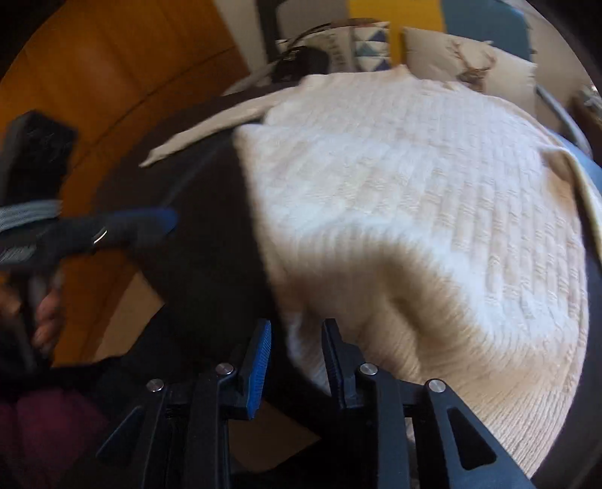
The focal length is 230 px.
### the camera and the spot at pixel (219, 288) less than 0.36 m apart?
yes

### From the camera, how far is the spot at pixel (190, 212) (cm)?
25.2

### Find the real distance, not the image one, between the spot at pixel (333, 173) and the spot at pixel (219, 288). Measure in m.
0.128

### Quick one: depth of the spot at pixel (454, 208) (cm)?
11.8

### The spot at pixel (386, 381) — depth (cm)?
6.2

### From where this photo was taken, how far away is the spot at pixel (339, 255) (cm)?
11.7

